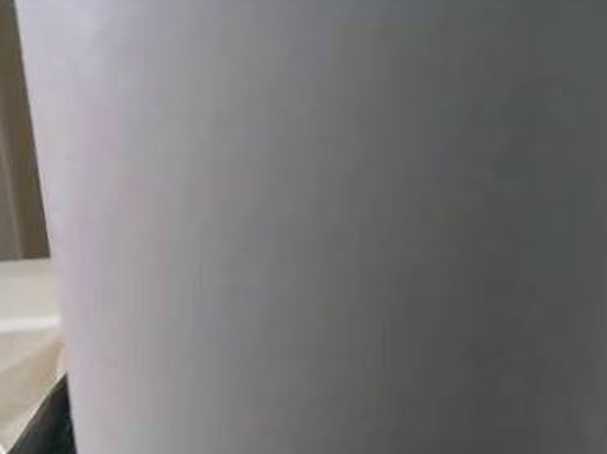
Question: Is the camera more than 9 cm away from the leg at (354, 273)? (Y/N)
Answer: N

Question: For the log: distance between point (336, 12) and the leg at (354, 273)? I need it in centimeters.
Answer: Taking depth into account, point (336, 12) and the leg at (354, 273) are 1.8 cm apart.

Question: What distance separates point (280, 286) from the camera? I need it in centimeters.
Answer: Point (280, 286) has a depth from the camera of 4.8 cm.

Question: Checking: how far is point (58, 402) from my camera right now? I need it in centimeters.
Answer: The distance from the camera to point (58, 402) is 7.5 cm.

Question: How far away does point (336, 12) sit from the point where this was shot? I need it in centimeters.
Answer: The depth of point (336, 12) is 4.3 cm.

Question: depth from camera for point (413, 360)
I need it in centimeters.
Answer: The z-distance from the camera to point (413, 360) is 5.1 cm.

